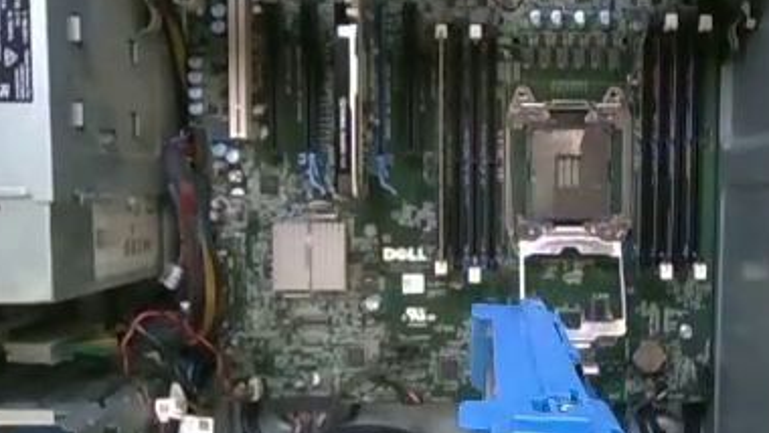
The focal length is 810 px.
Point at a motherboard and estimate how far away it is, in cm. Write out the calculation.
Pixel: (460, 116)
Edge pixels: (208, 157), (712, 149)
Apparent size = √((712 − 208)² + (157 − 149)²) = 504 px
Real size ≈ 30.8 cm
Distance = focal length × real size ÷ apparent size = 810 × 30.8 ÷ 504 = 49.5 cm
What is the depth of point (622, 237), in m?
0.496
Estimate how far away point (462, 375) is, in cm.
50.7
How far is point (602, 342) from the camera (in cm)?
50.2
